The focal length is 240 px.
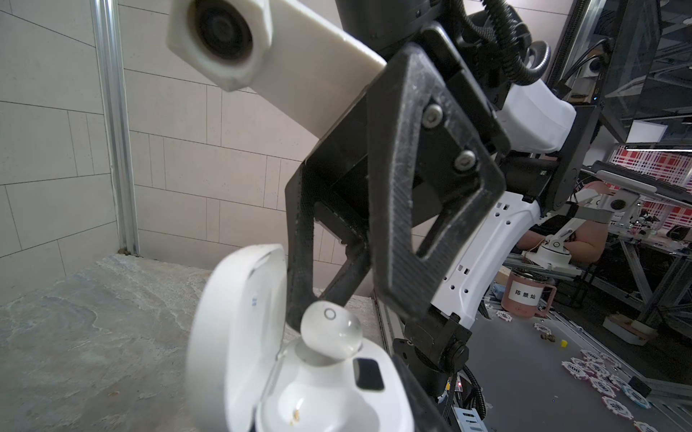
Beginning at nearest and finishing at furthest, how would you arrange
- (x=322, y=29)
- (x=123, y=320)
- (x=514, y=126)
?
(x=322, y=29)
(x=514, y=126)
(x=123, y=320)

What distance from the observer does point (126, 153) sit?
0.631 m

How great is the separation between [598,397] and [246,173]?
2.928ft

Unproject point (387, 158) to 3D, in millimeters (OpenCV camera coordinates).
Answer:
(16, -19, 70)

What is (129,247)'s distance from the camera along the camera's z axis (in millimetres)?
700

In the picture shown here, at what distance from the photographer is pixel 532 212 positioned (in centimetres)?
34.4

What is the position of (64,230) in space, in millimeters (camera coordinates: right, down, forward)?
(-610, -1, 545)

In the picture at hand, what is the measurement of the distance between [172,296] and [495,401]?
0.672 m

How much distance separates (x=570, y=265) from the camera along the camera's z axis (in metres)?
1.038

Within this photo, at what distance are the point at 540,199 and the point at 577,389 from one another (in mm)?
407

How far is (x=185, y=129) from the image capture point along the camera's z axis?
2.030ft

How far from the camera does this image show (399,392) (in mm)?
65

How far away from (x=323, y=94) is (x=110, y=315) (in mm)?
587

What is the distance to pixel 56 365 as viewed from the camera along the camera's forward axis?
1.175ft

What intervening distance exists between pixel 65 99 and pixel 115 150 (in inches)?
5.16

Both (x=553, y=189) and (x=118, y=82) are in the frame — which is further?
(x=118, y=82)

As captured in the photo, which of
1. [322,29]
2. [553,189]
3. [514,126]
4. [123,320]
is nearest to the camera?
[322,29]

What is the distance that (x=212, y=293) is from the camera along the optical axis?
0.051 m

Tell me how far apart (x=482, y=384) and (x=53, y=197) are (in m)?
0.944

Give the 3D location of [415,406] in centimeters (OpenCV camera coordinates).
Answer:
(2.2, 4.4, 6.4)

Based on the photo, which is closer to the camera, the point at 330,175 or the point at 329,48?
the point at 329,48

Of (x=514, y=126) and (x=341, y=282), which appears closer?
(x=341, y=282)

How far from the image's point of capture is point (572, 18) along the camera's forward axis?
51.7cm
